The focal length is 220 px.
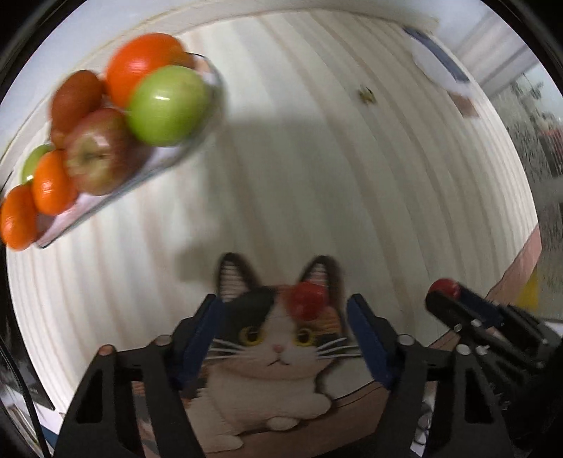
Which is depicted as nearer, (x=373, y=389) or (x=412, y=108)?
(x=373, y=389)

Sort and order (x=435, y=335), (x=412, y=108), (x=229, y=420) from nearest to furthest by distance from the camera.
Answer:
(x=229, y=420), (x=435, y=335), (x=412, y=108)

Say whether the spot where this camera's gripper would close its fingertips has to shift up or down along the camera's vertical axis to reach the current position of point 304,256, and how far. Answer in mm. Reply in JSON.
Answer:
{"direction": "up", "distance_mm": 21}

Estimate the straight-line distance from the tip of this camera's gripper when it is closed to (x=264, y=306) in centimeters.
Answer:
3.5

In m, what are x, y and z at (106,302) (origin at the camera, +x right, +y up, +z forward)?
(-0.168, -0.060, 0.147)

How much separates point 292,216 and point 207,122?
0.392 feet

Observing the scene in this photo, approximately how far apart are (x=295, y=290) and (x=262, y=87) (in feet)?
0.644

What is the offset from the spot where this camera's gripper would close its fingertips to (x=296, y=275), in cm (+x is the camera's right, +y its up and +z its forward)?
(1.1, 0.7, 3.3)

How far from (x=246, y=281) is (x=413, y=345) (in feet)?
0.403

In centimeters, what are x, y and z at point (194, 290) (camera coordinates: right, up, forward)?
(-7.0, -4.0, 15.6)

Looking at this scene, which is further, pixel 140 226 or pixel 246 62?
pixel 246 62

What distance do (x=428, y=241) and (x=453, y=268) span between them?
0.160 ft

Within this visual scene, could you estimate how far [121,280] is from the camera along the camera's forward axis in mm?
151

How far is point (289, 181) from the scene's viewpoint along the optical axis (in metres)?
0.170

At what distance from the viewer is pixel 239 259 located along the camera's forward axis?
0.529ft

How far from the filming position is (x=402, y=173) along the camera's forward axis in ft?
0.591

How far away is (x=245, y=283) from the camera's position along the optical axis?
160 millimetres

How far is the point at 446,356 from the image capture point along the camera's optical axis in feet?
0.207

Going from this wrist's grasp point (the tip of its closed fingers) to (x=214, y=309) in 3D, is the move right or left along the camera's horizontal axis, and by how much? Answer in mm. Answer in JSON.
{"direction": "left", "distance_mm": 33}

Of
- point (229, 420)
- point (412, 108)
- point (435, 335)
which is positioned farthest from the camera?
point (412, 108)

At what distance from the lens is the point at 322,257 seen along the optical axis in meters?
0.166

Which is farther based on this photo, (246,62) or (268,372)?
(246,62)

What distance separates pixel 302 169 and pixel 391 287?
0.127 meters

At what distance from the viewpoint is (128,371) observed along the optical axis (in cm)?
5.4

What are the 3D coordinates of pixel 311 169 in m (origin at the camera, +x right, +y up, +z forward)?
(0.024, 0.058, 0.173)

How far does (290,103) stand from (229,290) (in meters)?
0.178

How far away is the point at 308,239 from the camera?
0.547 feet
